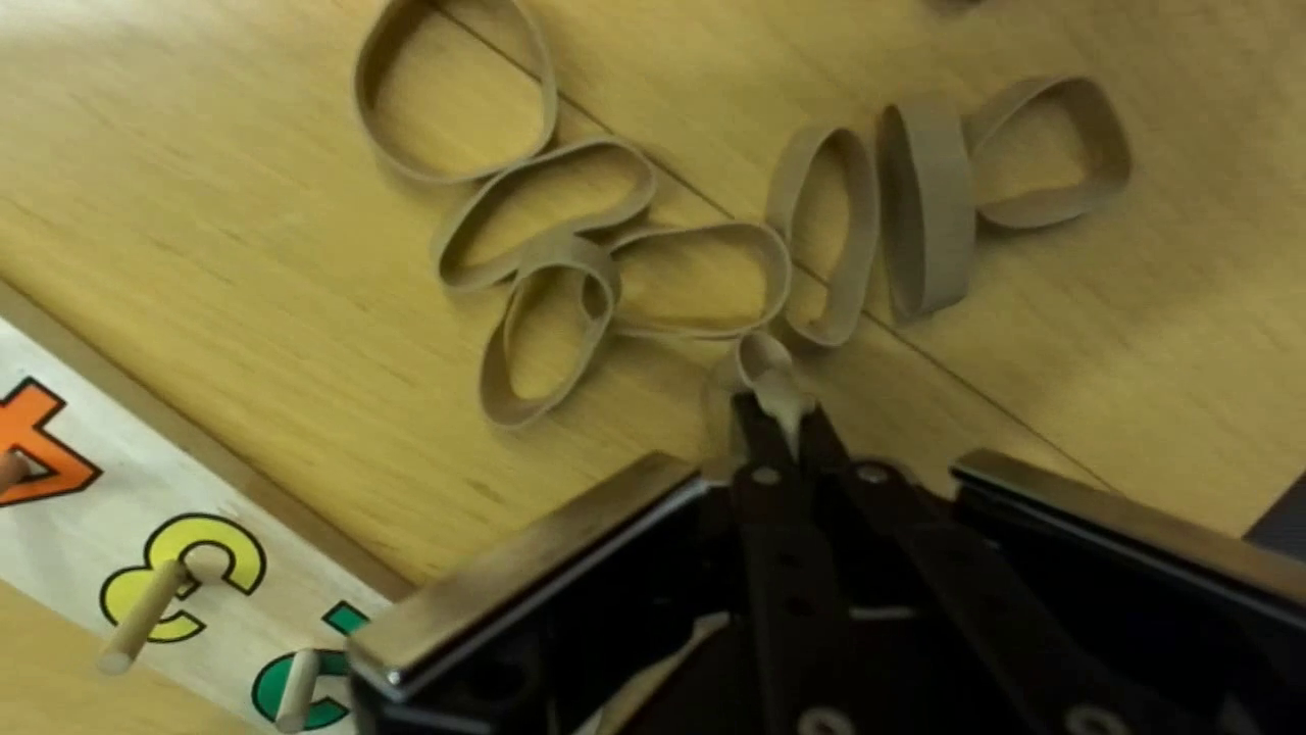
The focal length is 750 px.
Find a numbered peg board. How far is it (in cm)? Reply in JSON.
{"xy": [134, 498], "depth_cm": 17.0}
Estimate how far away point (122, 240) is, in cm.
16.1
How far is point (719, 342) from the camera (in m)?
0.20
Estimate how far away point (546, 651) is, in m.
0.09
